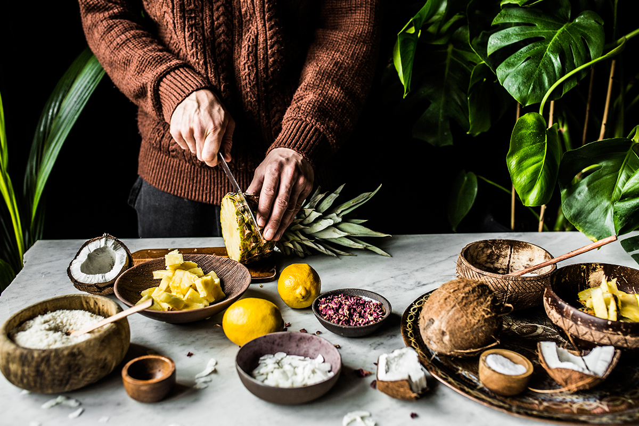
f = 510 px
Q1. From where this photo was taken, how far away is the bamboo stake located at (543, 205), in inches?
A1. About 46.5 inches.

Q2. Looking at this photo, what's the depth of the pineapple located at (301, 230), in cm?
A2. About 95.0 centimetres.

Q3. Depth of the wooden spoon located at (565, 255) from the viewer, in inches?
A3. About 27.1 inches.

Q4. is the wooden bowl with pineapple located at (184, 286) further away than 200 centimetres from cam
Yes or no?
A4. No.

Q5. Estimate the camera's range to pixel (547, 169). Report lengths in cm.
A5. About 85.6 centimetres.

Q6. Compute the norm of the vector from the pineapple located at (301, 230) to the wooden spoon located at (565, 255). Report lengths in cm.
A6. About 44.7 centimetres.

